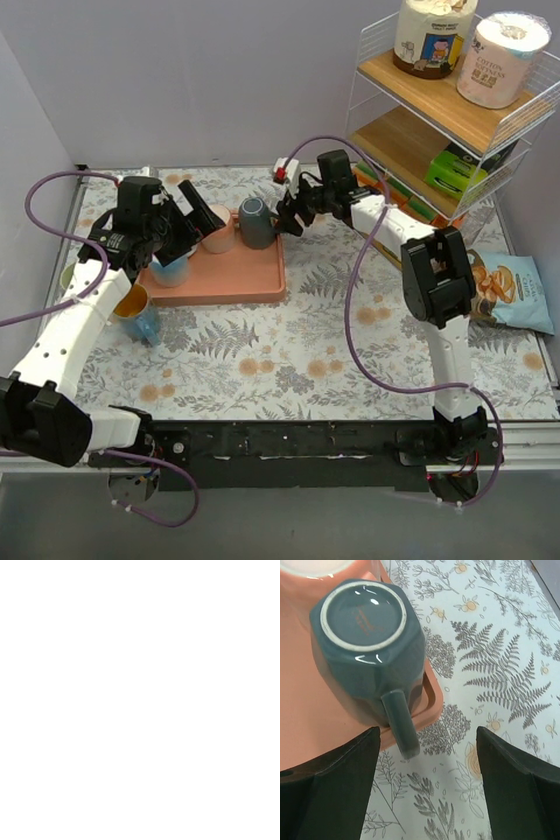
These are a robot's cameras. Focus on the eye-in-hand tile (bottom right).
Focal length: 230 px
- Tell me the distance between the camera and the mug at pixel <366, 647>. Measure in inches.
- 4.8 inches
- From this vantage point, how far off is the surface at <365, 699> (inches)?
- 5.9 inches
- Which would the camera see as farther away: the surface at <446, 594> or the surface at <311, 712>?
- the surface at <446, 594>
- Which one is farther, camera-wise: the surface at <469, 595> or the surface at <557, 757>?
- the surface at <469, 595>
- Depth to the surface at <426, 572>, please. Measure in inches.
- 11.7 inches
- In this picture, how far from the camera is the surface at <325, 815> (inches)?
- 2.9 inches
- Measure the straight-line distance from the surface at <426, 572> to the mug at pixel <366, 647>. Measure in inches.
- 8.9 inches
